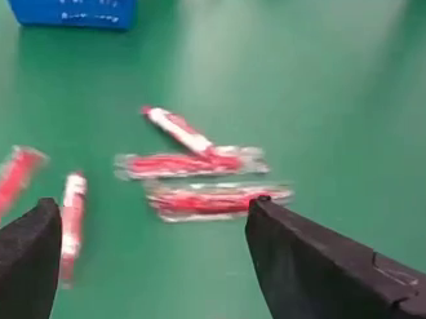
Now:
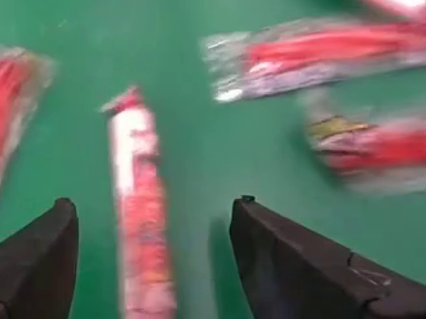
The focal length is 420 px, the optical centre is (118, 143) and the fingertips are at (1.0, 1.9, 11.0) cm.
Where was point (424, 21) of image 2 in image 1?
[205, 157]
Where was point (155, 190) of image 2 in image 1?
[80, 206]
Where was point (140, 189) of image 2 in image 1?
[74, 204]
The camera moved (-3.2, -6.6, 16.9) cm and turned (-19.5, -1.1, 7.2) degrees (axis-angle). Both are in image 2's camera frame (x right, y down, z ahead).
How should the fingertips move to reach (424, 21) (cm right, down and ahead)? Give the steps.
Match in image 1: (205, 157)
Lens distortion: small
With the camera's turn undone = (205, 157) rotated by (19.5, 1.1, -7.2) degrees = (210, -3)
Parallax in x = 210 − 424 = -214 px
Pixels from centre = 210 − 118 = 92 px
Depth = (focal length × move right − pixels from centre × move ahead) / parallax = (420 × (-3.2) − 92 × 16.9) / (-214) = (-1344 − 1554.8) / (-214) = -2898.8 / (-214) = 13.5 cm
Right of the camera ≈ 10.0 cm
Down from the camera ≈ -4.0 cm
From the fingertips = (right, down, depth) − fingertips = (10.0, -4.0, 13.5) − (1.0, 1.9, 11.0) = (9.0, -5.9, 2.5) cm
Between the fingers? no
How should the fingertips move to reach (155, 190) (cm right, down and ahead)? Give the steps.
Match in image 1: (80, 206)
Lens distortion: small
With the camera's turn undone = (80, 206) rotated by (19.5, 1.1, -7.2) degrees = (87, 66)
Parallax in y = 66 − 190 = -124 px
Pixels from centre = 66 − 143 = -77 px
Depth = (focal length × move down − pixels from centre × move ahead) / parallax = (420 × (-6.6) − (-77) × 16.9) / (-124) = (-2772 − (-1301.3)) / (-124) = -1470.7 / (-124) = 11.9 cm
Right of the camera = (x − centre x) × depth / focal length = (155 − 118) × 11.9 / 420 = 1.0 cm
Down from the camera = (y − centre y) × depth / focal length = (190 − 143) × 11.9 / 420 = 1.3 cm
From the fingertips = (right, down, depth) − fingertips = (1.0, 1.3, 11.9) − (1.0, 1.9, 11.0) = (0.0, -0.6, 0.9) cm
Between the fingers? maybe
